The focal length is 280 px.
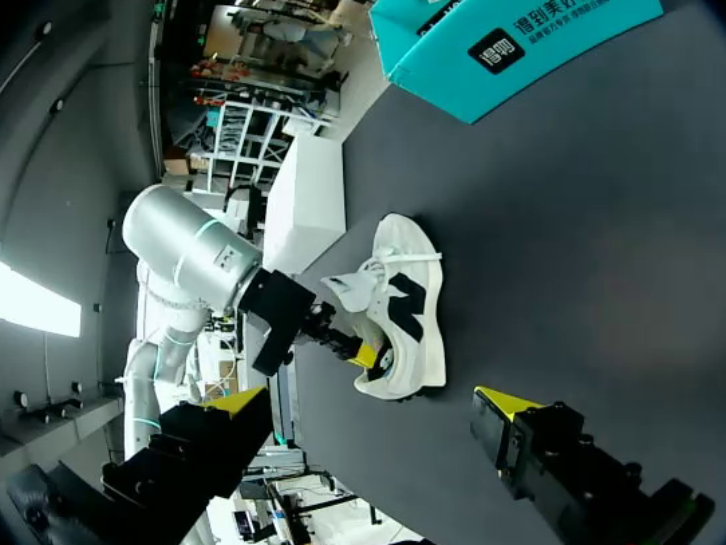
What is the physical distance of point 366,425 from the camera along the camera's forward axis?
21.61 inches

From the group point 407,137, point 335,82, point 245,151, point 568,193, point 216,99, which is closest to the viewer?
point 568,193

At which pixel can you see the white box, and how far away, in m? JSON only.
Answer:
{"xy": [306, 201], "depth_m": 0.664}

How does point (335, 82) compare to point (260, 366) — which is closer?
point (260, 366)

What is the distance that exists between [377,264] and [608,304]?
31.2 cm

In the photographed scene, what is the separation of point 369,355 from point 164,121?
16.999 feet

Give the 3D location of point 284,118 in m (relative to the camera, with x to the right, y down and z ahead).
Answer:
(-1.087, -2.135, 3.366)

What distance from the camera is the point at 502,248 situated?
317 millimetres

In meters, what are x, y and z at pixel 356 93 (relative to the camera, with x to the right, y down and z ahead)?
(-0.083, -2.017, 2.694)

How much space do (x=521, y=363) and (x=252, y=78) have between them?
3.784m

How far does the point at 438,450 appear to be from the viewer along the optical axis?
0.362 meters

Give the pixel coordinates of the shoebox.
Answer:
[512,26]

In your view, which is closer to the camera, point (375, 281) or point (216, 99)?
point (375, 281)

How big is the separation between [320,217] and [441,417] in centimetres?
51.4

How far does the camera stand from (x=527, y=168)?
0.941 ft

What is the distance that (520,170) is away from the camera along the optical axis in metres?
0.296

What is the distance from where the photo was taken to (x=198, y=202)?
437.9cm

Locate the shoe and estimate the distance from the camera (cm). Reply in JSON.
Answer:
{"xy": [403, 312], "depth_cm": 37.5}

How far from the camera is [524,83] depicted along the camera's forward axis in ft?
0.880

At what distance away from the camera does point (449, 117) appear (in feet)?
1.343
